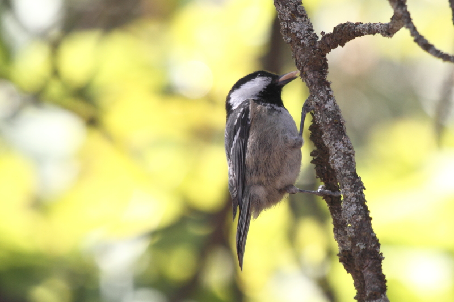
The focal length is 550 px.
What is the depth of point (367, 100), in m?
0.311
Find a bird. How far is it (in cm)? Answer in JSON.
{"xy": [260, 147], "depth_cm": 25.4}
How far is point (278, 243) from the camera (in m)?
0.298
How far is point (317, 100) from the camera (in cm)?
17.1
